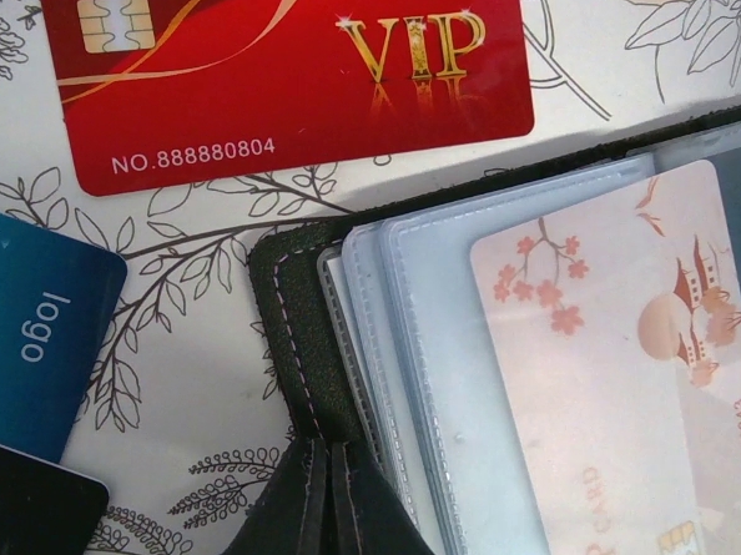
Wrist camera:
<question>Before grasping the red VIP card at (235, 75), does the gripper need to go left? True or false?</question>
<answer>True.</answer>
